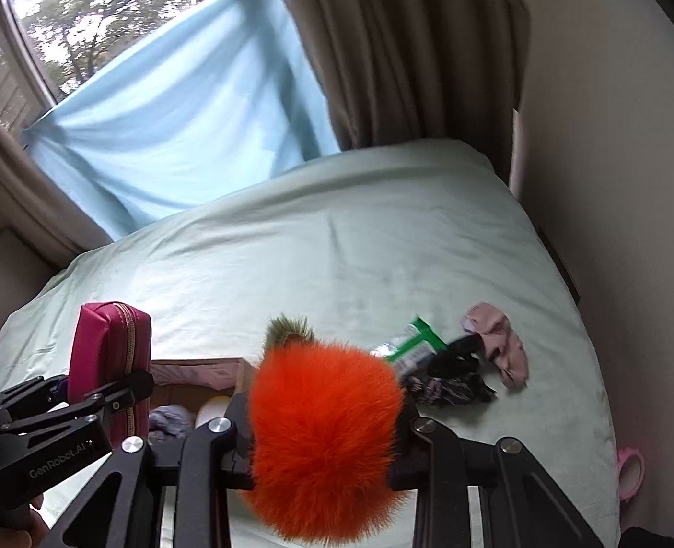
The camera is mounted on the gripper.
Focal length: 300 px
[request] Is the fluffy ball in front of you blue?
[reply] No, the fluffy ball is bright orange.
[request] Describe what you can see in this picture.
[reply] Black gripper jaws hold a fluffy orange ball over a bed with a pale green sheet, with a dark pink zippered case held in another gripper at the left, an open box and some small items on the bed, and a light blue cloth and brown curtains at the window behind.
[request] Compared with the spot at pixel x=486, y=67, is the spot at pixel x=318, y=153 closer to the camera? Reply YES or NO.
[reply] NO
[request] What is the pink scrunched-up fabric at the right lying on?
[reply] The pale green bed sheet
